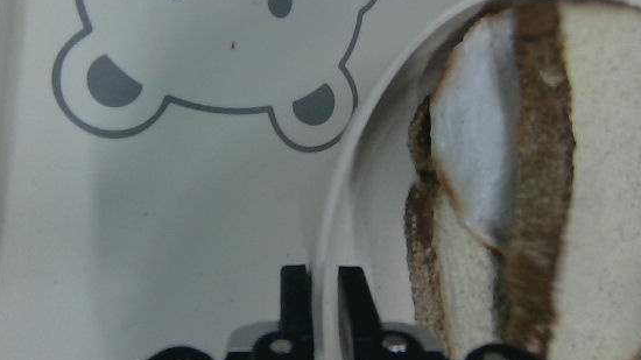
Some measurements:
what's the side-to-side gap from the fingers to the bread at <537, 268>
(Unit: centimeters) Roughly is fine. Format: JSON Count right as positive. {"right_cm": 7}
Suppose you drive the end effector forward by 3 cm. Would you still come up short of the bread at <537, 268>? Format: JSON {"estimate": false}
